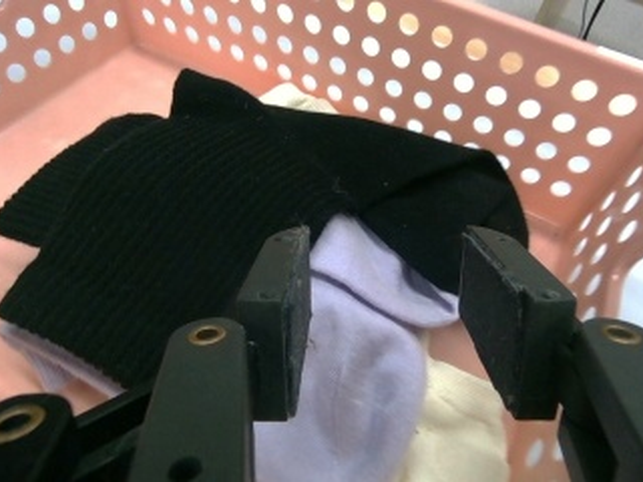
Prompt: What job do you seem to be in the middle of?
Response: I seem to be handling laundry, perhaps picking up pieces of clothing one at a time.

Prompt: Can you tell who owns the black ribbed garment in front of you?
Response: No, I can't tell who owns it just from what I see.

Prompt: how far the basket at column 629, row 129 from pixel column 77, row 211
(Unit: cm) Reply in plain English.
Response: 20.7 centimetres or so.

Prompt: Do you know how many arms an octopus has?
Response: An octopus has eight arms.

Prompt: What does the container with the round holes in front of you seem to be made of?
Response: It seems to be made of plastic.

Prompt: The spot at column 370, row 332 or pixel column 635, row 151, farther from camera? Reply in plain English.
Response: Pixel column 635, row 151 is further.

Prompt: What's the camera's distance to the basket at column 629, row 129? (Unit: cm) Reply in plain English.
Response: Looks like 16.3 centimetres.

